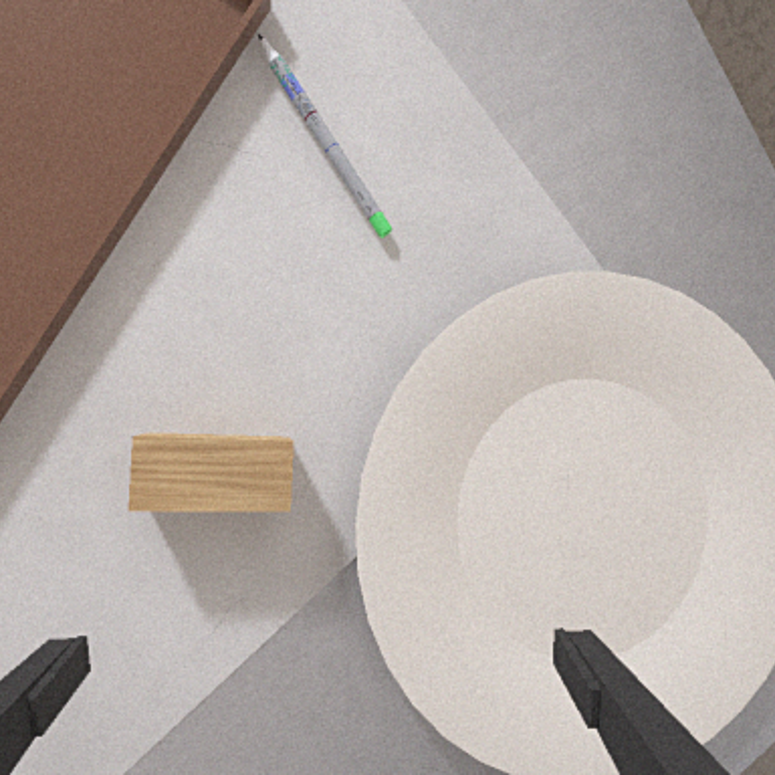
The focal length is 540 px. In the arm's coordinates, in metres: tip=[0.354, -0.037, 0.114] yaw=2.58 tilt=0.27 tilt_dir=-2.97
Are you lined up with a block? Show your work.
Block: at (210, 473)
Spot straight below the gripper: (283, 521)
Error right in the picture: about -0.030 m
Error up in the picture: about 0.027 m
Picture right, in the arm's axes = (cos(yaw), sin(yaw)) = (cos(2.58), sin(2.58)) = (-0.846, 0.533)
Picture up, in the arm's axes = (-sin(yaw), cos(yaw)) = (-0.533, -0.846)
Move = error right * picture right + error up * picture up = -0.030 * (-0.846, 0.533) + 0.027 * (-0.533, -0.846) = (0.011, -0.039) m
Goal = tip + move = (0.354, -0.037) + (0.011, -0.039) = (0.365, -0.076) m
Distance to move = sqrt(0.011^2 + (-0.039)^2) = 0.041 m
Lined up (within 0.02 m)? 0.041 >= 0.02, so no
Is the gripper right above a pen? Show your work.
Pen: at (325, 140)
Spot straight below the gripper: (283, 521)
Error right in the picture: about 0.021 m
Error up in the picture: about 0.177 m
Picture right, in the arm's axes = (cos(yaw), sin(yaw)) = (cos(2.58), sin(2.58)) = (-0.846, 0.533)
Picture up, in the arm's axes = (-sin(yaw), cos(yaw)) = (-0.533, -0.846)
Move = error right * picture right + error up * picture up = 0.021 * (-0.846, 0.533) + 0.177 * (-0.533, -0.846) = (-0.112, -0.139) m
Goal = tip + move = (0.354, -0.037) + (-0.112, -0.139) = (0.242, -0.176) m
Distance to move = sqrt((-0.112)^2 + (-0.139)^2) = 0.179 m
Lined up (within 0.02 m)? 0.179 >= 0.02, so no
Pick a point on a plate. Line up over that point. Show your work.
Plate: at (582, 515)
Spot straight below the gripper: (283, 521)
Error right in the picture: about 0.151 m
Error up in the picture: about -0.005 m
Picture right, in the arm's axes = (cos(yaw), sin(yaw)) = (cos(2.58), sin(2.58)) = (-0.846, 0.533)
Picture up, in the arm's axes = (-sin(yaw), cos(yaw)) = (-0.533, -0.846)
Move = error right * picture right + error up * picture up = 0.151 * (-0.846, 0.533) + (-0.005) * (-0.533, -0.846) = (-0.125, 0.085) m
Goal = tip + move = (0.354, -0.037) + (-0.125, 0.085) = (0.229, 0.048) m
Distance to move = sqrt((-0.125)^2 + 0.085^2) = 0.151 m
Lined up already (within 0.02 m)? 0.151 >= 0.02, so no
